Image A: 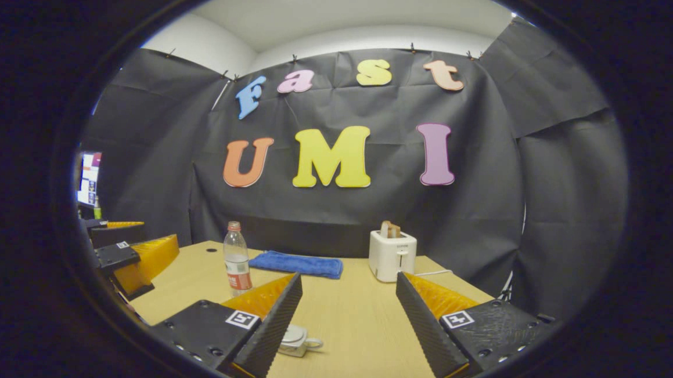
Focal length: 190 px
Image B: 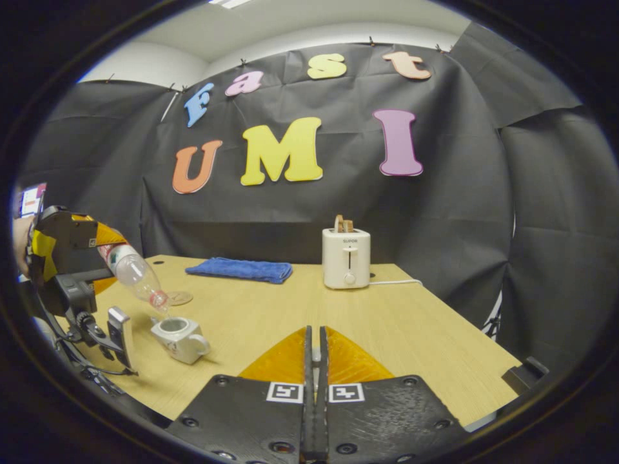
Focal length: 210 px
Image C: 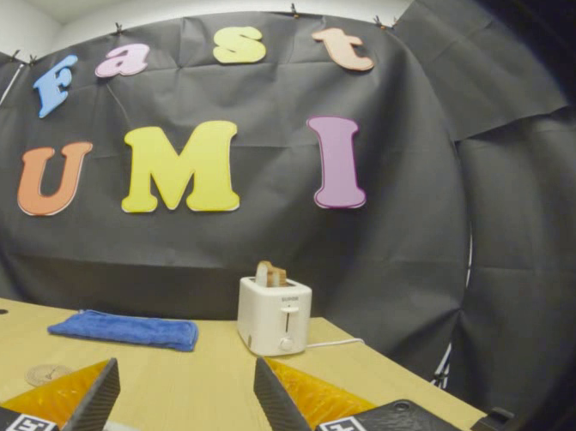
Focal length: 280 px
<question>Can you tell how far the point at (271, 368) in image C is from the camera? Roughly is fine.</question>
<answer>It's roughly 5 in from the lens.</answer>
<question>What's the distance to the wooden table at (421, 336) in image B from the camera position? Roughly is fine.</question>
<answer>The camera is 10 in from the wooden table at (421, 336) in image B.</answer>
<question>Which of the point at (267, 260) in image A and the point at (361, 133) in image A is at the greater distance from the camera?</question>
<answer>My answer is the point at (361, 133) in image A.</answer>
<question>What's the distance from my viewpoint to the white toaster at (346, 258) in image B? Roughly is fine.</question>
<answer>Its depth is about 20 in.</answer>
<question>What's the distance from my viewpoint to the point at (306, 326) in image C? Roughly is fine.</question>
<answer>Around 21 in.</answer>
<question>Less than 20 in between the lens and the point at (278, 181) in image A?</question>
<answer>no</answer>
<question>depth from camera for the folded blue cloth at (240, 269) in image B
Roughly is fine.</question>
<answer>Looks like 25 in.</answer>
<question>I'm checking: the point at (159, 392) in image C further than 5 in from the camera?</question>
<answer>yes</answer>
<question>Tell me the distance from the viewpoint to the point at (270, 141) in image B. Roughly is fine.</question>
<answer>I'd say 31 in.</answer>
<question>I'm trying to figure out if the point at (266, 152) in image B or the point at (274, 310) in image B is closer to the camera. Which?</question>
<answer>The closer one is the point at (274, 310) in image B.</answer>
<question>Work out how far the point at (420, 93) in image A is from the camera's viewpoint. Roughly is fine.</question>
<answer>Estimated at 29 in.</answer>
